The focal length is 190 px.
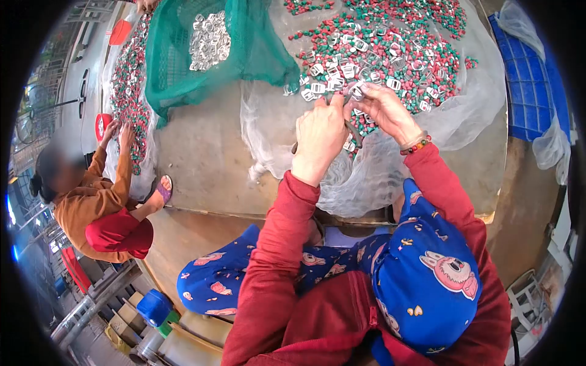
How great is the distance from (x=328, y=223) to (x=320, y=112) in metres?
0.427

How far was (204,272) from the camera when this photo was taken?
0.285 meters

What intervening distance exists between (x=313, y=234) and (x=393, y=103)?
419mm

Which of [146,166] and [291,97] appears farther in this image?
[146,166]

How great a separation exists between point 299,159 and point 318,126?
55mm

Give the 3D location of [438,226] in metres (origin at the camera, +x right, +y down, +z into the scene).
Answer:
(0.182, 0.051, 0.186)

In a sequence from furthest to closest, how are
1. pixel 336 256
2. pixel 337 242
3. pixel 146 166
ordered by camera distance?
1. pixel 146 166
2. pixel 337 242
3. pixel 336 256

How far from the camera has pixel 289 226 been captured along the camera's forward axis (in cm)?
27.4

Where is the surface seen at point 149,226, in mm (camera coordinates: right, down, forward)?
(-729, 198, 698)

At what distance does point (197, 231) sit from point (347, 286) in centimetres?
95.7

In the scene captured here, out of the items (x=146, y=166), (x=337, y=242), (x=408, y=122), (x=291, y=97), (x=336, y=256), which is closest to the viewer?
(x=408, y=122)

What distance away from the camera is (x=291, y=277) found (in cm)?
30.3

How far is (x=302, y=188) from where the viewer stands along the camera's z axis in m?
0.256

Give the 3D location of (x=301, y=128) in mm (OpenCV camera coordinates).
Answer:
(7, -86, 271)

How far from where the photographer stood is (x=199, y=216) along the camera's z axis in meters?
0.886

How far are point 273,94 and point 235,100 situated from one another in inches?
4.75

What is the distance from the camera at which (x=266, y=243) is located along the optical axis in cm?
28.2

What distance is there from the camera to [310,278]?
38.9cm

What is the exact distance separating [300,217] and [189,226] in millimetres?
938

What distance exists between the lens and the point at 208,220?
88.7cm

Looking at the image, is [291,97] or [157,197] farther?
[157,197]

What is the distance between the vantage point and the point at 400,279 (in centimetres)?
15.6
